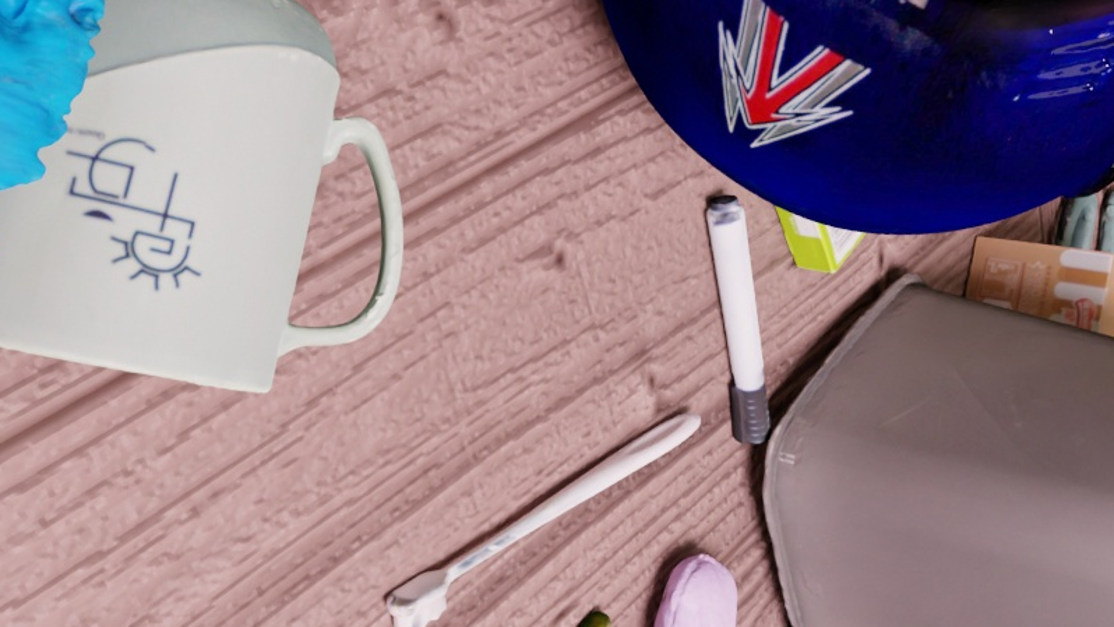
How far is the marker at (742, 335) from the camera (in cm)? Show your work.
Opposite edges: (722, 195), (755, 445)
True size across the view ≈ 12.3 cm
Size in pixels = √((755 − 722)² + (445 − 195)²) = 252 px
Focal length ≈ 1280 px
Depth = focal length × true size / size in pixels = 1280 × 12.3 / 252 = 62.5 cm
